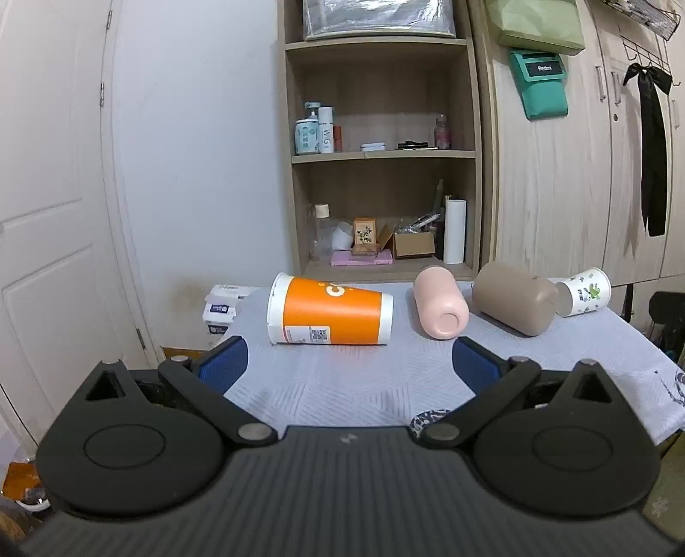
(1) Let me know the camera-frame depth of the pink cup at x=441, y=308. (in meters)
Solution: 0.355
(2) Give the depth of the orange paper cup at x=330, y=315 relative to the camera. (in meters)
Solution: 0.347
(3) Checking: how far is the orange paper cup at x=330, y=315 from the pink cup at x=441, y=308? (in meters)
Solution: 0.128
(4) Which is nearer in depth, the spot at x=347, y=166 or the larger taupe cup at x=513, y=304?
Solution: larger taupe cup at x=513, y=304
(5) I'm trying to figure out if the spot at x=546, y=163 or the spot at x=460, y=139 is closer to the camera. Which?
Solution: spot at x=546, y=163
